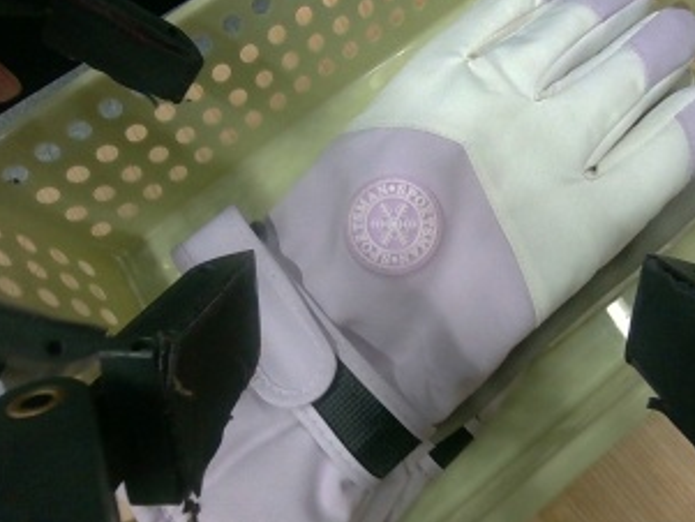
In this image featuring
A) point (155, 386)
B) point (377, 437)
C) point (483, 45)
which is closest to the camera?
point (155, 386)

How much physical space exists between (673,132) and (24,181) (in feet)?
0.791

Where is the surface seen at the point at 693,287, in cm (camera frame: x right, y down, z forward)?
(5.6, 0.4, 7.6)

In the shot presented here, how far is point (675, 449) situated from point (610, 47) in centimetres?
14.5

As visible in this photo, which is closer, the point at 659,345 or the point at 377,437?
the point at 659,345

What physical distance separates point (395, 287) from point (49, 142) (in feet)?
0.508

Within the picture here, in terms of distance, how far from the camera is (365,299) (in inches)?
5.99

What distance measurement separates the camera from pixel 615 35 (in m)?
0.168

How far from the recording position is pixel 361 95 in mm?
266

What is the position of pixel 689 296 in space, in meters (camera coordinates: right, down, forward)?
(0.054, 0.006, 0.075)

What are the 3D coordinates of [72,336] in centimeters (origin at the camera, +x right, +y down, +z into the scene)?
(-5.6, 1.5, 10.9)

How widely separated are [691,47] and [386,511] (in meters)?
0.190

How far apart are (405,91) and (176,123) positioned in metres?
0.114

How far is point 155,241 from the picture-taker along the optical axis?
26.4 centimetres

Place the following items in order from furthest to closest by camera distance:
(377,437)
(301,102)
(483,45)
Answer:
(301,102)
(483,45)
(377,437)

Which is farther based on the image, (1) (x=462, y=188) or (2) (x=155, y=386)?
(1) (x=462, y=188)

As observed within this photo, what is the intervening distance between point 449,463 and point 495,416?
0.026 meters

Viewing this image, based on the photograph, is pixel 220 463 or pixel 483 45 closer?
pixel 220 463

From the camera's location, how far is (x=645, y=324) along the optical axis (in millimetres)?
87

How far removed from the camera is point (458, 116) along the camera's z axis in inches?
6.19

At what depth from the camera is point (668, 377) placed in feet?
0.263

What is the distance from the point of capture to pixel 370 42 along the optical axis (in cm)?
25.7

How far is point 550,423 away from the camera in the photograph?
183 millimetres
